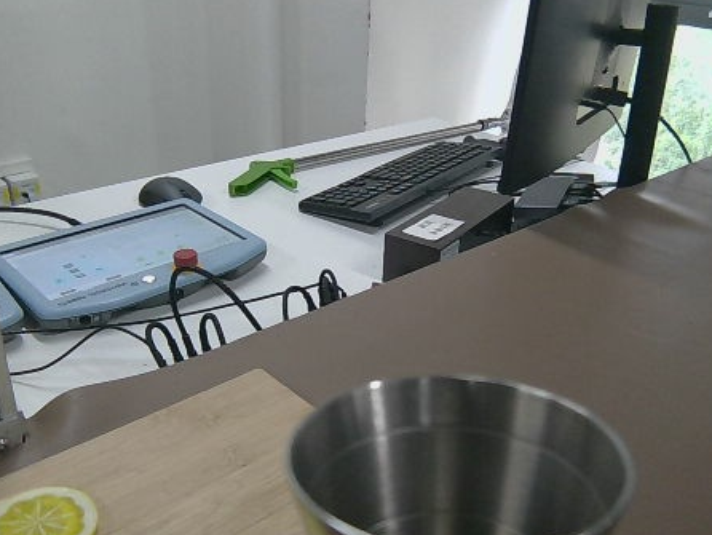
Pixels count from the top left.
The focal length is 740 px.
Question: Does the surface at 605,395 lie beyond 0.9 metres of the camera?
(A) Yes
(B) No
Answer: B

Question: Estimate depth: the surface at 415,103.
(A) 1.28 metres
(B) 0.66 metres
(C) 2.49 metres
(D) 0.34 metres
Answer: C

Question: Who's closer to the camera, the surface at 449,406 or the surface at 224,0?
(A) the surface at 449,406
(B) the surface at 224,0
Answer: A

Question: Let me know the depth of the surface at 366,29.
(A) 2.25 metres
(B) 1.32 metres
(C) 0.46 metres
(D) 0.78 metres
Answer: A

Question: How far is the surface at 283,210 from me, looking through this camera?
(A) 2.20 metres
(B) 1.17 metres
Answer: B

Question: From the camera, how far is the surface at 660,280?
(A) 1.27 metres
(B) 0.76 metres
Answer: B

